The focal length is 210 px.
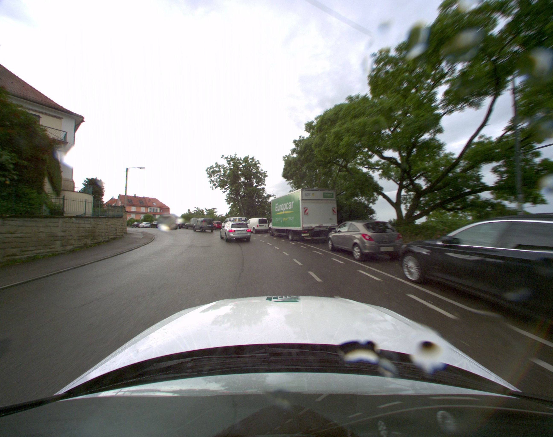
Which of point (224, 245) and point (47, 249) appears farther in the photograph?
point (224, 245)

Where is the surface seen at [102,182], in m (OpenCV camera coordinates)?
(-27.89, -5.37, 32.52)

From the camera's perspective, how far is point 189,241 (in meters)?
16.0

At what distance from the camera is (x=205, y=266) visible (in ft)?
23.7

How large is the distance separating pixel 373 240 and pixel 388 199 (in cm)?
962

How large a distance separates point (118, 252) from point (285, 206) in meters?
10.2

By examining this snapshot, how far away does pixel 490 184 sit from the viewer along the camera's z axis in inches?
492

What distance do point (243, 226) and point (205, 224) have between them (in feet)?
46.1

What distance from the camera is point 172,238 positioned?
19.3 meters

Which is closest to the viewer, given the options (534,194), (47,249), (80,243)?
(47,249)

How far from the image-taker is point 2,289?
5.34 meters

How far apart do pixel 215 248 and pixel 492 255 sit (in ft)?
36.3

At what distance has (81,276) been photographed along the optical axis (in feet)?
21.2

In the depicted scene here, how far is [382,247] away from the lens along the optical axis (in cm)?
673

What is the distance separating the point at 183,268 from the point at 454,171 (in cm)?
1455

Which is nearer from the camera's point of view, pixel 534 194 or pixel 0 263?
pixel 0 263

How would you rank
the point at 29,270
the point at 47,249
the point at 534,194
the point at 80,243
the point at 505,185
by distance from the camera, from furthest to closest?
the point at 534,194, the point at 80,243, the point at 505,185, the point at 47,249, the point at 29,270

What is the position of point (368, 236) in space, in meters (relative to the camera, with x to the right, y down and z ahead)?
(3.12, 0.69, 7.34)

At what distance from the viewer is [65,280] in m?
6.06

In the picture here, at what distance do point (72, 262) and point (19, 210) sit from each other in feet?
9.86

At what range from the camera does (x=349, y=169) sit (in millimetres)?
16778

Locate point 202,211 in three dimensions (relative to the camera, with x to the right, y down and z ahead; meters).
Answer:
(-18.48, -1.34, 48.99)

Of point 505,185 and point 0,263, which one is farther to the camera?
point 505,185
